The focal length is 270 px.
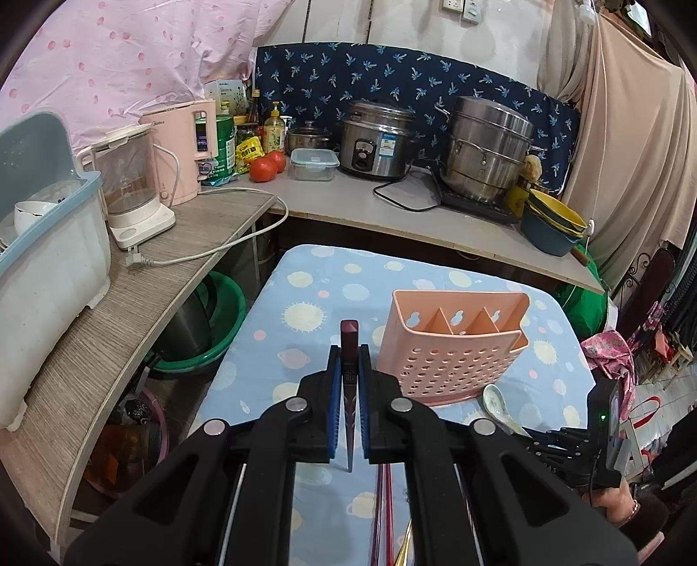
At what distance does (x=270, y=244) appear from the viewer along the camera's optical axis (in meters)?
0.82

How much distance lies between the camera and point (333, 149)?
0.99 metres

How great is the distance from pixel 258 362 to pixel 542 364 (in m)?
0.48

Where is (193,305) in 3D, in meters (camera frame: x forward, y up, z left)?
(0.545, -0.053, 0.361)

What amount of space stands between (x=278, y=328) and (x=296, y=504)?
0.838ft

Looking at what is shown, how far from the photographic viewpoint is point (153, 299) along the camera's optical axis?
1.017 feet

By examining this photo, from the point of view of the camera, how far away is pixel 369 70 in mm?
817

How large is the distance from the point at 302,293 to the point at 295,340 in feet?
0.34

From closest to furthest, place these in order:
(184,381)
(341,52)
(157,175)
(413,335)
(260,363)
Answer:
1. (413,335)
2. (260,363)
3. (157,175)
4. (184,381)
5. (341,52)

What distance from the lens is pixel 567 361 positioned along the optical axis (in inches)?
15.18

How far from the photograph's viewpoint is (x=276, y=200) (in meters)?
0.62

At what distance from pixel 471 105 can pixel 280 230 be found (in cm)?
69.0

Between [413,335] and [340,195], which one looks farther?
[340,195]

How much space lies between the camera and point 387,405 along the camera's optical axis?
76 mm

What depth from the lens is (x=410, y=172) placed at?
1029 millimetres

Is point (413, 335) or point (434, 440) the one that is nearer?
point (434, 440)

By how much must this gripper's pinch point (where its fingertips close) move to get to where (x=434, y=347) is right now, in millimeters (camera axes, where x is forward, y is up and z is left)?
(110, -27, -81)

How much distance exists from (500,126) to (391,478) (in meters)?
0.83

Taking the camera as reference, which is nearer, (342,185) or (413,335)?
(413,335)

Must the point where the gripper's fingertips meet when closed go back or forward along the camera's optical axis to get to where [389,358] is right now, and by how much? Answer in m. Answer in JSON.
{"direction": "forward", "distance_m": 0.145}

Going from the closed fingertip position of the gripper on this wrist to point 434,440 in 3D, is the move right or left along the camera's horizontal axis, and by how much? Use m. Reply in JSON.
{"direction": "right", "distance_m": 0.022}

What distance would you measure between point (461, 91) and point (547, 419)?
1.11m

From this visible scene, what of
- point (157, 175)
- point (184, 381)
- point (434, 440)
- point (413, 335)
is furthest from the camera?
point (184, 381)

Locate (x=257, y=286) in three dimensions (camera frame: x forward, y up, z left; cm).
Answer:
(77.0, -1.1, 27.4)

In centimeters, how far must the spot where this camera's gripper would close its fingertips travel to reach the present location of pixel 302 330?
28.0

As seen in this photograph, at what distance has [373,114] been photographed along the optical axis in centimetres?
71.7

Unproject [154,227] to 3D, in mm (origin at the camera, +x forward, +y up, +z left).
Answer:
(409, 105, 374)
